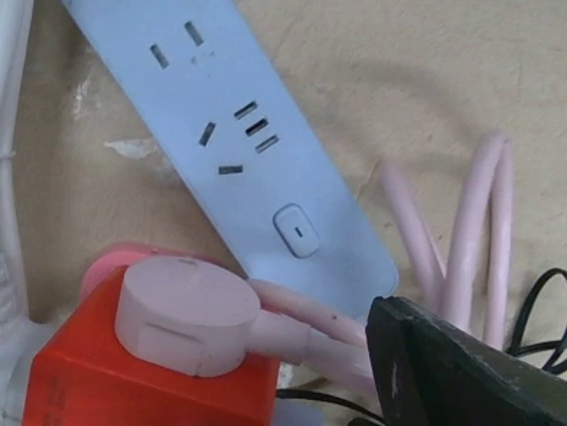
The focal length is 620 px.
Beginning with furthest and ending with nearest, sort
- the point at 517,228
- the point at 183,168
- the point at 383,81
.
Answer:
the point at 517,228 > the point at 383,81 > the point at 183,168

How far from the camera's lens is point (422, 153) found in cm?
23.7

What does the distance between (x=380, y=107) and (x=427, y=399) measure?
133 mm

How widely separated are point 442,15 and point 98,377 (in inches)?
6.82

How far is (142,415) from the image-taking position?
5.60 inches

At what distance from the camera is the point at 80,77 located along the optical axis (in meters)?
0.21

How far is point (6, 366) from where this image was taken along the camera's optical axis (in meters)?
0.18

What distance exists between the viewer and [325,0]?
220 millimetres

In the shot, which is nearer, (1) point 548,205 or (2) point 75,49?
(2) point 75,49

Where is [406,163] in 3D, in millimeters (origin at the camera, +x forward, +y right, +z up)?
(237, 45, 18)

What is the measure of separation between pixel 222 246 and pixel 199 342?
8.5 centimetres

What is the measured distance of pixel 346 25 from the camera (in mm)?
223

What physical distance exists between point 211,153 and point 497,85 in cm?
11.1

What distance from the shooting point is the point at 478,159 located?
219 millimetres

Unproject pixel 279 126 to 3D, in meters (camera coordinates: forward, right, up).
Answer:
(0.209, -0.002, 0.029)

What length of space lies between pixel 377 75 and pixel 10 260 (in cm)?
14.1

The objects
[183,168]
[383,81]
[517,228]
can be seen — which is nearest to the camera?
[183,168]

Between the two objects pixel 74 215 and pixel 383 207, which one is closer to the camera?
pixel 74 215

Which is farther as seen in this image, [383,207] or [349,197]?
[383,207]

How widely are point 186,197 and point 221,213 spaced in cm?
2.0

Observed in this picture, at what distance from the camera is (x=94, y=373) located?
0.458ft

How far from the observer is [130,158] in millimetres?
217

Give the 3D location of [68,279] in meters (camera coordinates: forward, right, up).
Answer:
(0.221, -0.079, -0.024)
